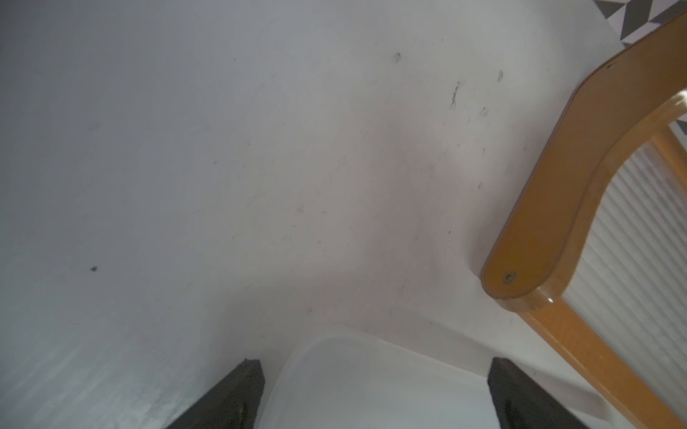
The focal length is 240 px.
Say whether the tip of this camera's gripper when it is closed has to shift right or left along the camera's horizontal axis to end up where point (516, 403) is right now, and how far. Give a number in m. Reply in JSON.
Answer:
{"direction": "right", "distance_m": 0.044}

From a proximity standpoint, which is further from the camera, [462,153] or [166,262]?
[462,153]

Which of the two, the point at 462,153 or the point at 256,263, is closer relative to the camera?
the point at 256,263

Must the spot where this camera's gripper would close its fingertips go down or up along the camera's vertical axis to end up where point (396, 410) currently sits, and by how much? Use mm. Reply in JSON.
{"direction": "down", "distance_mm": 31}

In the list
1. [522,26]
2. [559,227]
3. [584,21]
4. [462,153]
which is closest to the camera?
[559,227]

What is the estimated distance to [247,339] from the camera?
0.10 metres

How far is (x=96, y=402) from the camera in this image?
83mm

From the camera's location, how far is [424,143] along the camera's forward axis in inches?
5.49

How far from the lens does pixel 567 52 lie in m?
0.19

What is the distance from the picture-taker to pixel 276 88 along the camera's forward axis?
0.11 m

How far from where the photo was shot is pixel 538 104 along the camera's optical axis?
0.17m

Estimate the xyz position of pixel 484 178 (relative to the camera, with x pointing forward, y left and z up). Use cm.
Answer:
(15.0, -7.5, 3.0)

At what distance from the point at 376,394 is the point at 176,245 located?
0.10m

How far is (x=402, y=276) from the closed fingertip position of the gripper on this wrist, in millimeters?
45

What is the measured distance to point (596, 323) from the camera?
0.15m

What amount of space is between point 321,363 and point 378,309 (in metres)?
0.04

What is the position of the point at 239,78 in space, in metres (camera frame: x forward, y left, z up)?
(0.108, 0.056, 0.064)

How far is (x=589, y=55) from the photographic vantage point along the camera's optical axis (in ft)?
0.66

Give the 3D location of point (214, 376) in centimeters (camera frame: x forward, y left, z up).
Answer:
(9.4, 5.9, -5.4)

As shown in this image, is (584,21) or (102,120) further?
(584,21)

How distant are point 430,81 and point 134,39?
0.14 m

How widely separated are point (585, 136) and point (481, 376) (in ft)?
0.48

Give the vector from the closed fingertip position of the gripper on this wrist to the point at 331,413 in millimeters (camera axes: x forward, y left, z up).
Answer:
(11, 15, -26)

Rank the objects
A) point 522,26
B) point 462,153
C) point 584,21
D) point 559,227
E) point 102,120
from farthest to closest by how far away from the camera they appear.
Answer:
point 584,21 → point 522,26 → point 462,153 → point 559,227 → point 102,120

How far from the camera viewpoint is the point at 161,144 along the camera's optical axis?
9.6 cm

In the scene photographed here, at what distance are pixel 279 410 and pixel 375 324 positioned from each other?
5.3 centimetres
